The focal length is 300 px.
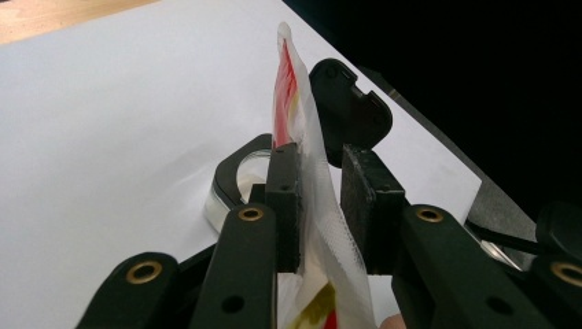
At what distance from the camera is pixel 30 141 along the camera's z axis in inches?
10.32

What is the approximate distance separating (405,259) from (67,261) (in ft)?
0.866

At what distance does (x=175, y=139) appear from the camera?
0.312m

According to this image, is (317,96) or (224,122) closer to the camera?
(317,96)

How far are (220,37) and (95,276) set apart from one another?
1.034 ft

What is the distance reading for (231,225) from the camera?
0.070 meters

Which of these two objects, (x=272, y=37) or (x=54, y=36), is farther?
(x=272, y=37)

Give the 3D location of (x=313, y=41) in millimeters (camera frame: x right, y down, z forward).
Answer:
(35, -194, 467)

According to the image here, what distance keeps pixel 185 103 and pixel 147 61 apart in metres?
0.071

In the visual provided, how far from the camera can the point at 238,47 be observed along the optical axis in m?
0.405

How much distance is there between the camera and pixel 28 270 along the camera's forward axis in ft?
0.728

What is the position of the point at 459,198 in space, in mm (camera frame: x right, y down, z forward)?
(238, 47, 421)

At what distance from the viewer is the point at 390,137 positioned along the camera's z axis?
42.6 cm

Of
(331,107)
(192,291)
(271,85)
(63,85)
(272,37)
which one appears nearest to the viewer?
(192,291)

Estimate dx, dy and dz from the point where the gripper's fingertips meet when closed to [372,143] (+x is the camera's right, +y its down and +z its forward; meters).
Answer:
(0.050, -0.018, 0.106)

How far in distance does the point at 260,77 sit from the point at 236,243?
0.356m

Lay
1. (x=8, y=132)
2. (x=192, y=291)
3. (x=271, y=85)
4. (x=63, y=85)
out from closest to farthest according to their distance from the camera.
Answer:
1. (x=192, y=291)
2. (x=8, y=132)
3. (x=63, y=85)
4. (x=271, y=85)

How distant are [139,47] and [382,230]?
0.372 m

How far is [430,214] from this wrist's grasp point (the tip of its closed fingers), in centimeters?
4.5

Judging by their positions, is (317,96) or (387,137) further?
(387,137)

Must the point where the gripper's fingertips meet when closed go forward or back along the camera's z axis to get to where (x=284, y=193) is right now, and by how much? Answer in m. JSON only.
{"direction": "back", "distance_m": 0.033}

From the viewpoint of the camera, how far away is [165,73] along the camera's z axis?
346mm

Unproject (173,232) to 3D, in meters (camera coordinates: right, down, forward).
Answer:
(-0.107, 0.062, 0.270)

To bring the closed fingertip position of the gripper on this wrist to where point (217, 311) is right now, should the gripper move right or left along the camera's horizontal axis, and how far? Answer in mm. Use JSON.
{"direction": "left", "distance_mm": 22}

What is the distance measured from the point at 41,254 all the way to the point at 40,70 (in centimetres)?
18.5

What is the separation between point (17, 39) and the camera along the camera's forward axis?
321 mm

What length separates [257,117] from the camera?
36.3cm
